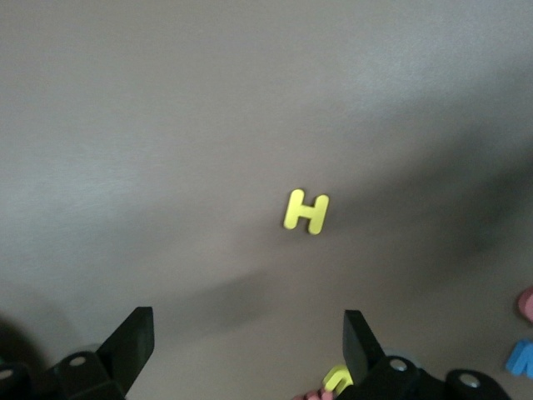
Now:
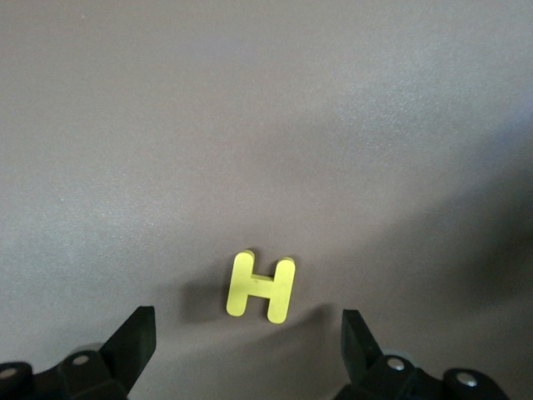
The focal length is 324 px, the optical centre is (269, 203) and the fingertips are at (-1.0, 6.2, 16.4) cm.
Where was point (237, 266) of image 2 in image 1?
[292, 199]
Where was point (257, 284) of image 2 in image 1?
[304, 210]
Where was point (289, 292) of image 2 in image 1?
[324, 215]
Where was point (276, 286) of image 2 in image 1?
[315, 211]
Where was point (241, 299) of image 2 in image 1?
[294, 218]
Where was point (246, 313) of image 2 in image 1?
[297, 226]
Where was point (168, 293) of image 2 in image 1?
[246, 216]
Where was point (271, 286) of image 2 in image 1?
[313, 211]
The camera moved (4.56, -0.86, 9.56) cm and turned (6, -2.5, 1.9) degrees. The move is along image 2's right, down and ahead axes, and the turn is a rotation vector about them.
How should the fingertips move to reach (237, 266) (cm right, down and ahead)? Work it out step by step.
Match in image 1: (292, 199)
Lens distortion: small
Corrected for the turn = (292, 199) rotated by (-6, 2.5, -1.9) degrees = (307, 232)
Shift in x = 307 − 237 = 70 px
Pixels from centre = 307 − 269 = 38 px
Depth = (focal length × move right − pixels from centre × move ahead) ÷ shift = (324 × 4.56 − 38 × 9.56) ÷ 70 = (1477.44 − 363.28) ÷ 70 = 1114.16 ÷ 70 = 15.9 cm
Right of the camera = (x − centre x) × depth ÷ focal length = (237 − 269) × 15.9 ÷ 324 = -1.6 cm
Down from the camera = (y − centre y) × depth ÷ focal length = (266 − 203) × 15.9 ÷ 324 = 3.1 cm
From the fingertips = (right, down, depth) − fingertips = (-1.6, 3.1, 15.9) − (-1.0, 6.2, 16.4) = (-0.6, -3.1, -0.5) cm
Between the fingers? no
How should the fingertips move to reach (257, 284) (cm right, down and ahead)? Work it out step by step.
Match in image 1: (304, 210)
Lens distortion: small
Corrected for the turn = (304, 210) rotated by (-6, 2.5, -1.9) degrees = (319, 243)
Shift in x = 319 − 257 = 62 px
Pixels from centre = 319 − 269 = 50 px
Depth = (focal length × move right − pixels from centre × move ahead) ÷ shift = (324 × 4.56 − 50 × 9.56) ÷ 62 = (1477.44 − 478) ÷ 62 = 999.44 ÷ 62 = 16.1 cm
Right of the camera = (x − centre x) × depth ÷ focal length = (257 − 269) × 16.1 ÷ 324 = -0.6 cm
Down from the camera = (y − centre y) × depth ÷ focal length = (284 − 203) × 16.1 ÷ 324 = 4.0 cm
From the fingertips = (right, down, depth) − fingertips = (-0.6, 4.0, 16.1) − (-1.0, 6.2, 16.4) = (0.4, -2.2, -0.3) cm
Between the fingers? no
